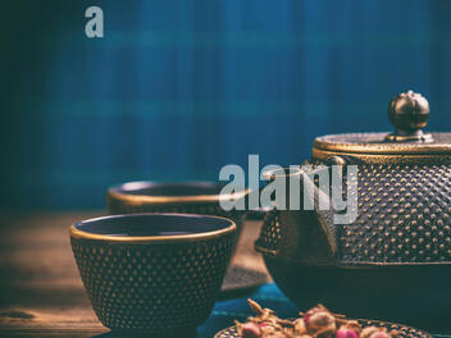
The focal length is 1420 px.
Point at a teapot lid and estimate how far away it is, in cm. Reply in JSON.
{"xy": [408, 135], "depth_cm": 71.5}
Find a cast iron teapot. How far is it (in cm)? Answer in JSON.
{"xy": [417, 227], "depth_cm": 66.9}
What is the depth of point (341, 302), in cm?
68.2
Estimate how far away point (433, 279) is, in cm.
66.4
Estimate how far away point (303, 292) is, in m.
0.70
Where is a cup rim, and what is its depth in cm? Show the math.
Location: (151, 238)
Endpoints: (69, 231), (235, 228)
Size in the image = √((235 − 69)² + (231 − 228)²) = 166 px
Real size ≈ 7.7 cm
Distance = focal length × real size / size in the image = 1420 × 7.7 / 166 = 65.9 cm
